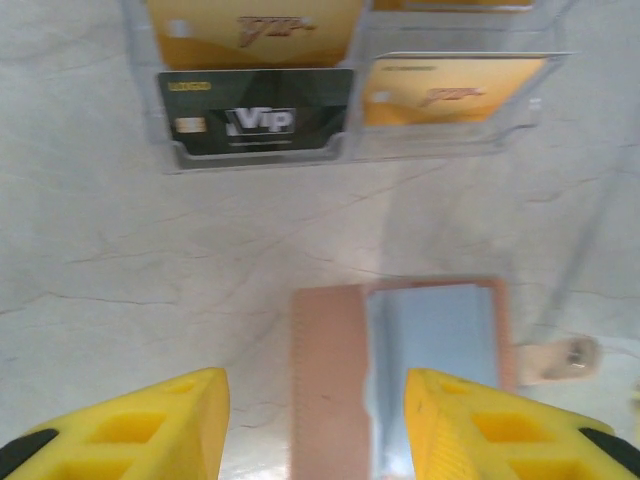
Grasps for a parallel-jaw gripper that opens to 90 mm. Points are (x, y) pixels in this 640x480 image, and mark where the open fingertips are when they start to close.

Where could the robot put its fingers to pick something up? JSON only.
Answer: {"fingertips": [[356, 47], [358, 150]]}

